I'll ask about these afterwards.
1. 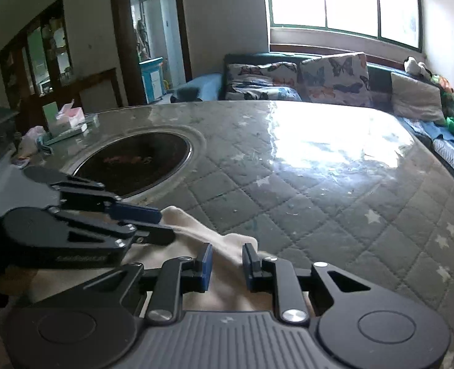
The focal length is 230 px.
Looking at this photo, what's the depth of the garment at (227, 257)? About 15.5 cm
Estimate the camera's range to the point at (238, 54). About 177.9 cm
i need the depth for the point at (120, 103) About 226.1 cm
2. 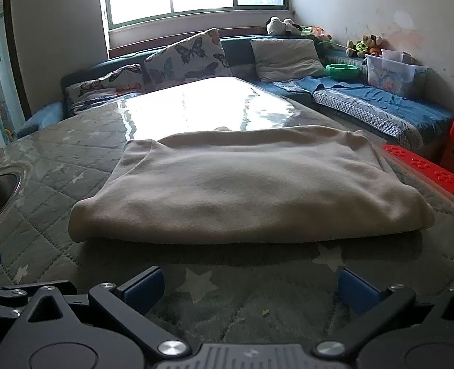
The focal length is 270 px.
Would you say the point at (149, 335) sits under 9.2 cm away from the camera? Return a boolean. True
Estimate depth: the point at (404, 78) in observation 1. About 138.7 cm
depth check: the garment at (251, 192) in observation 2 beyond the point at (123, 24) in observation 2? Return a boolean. False
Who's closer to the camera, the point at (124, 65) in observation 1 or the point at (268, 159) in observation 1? The point at (268, 159) in observation 1
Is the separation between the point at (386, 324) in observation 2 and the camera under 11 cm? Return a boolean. True
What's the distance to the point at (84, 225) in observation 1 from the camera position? About 14.4 cm
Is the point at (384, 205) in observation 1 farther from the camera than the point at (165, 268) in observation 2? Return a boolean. True
